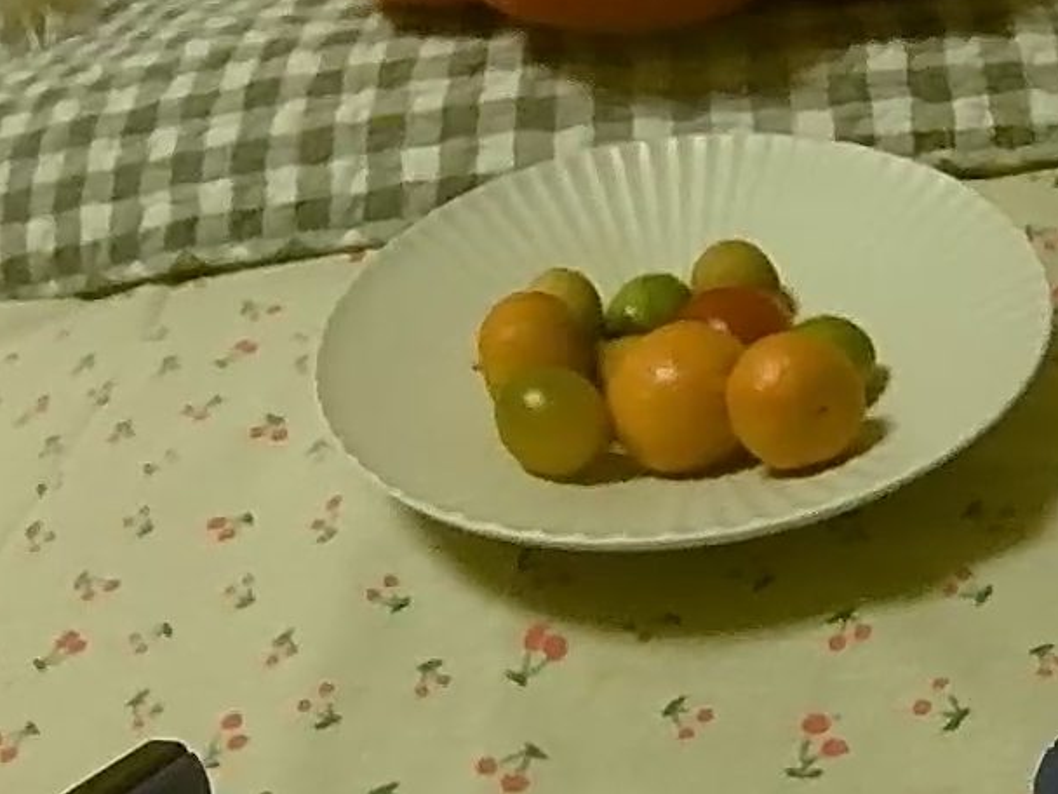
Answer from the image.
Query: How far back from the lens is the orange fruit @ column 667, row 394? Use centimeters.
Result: 33.9 centimeters.
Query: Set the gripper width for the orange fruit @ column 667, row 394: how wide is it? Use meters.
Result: 0.032 meters.
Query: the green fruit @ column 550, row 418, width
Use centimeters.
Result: 2.9 centimeters.
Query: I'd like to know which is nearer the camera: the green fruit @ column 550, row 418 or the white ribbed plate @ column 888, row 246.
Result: The green fruit.
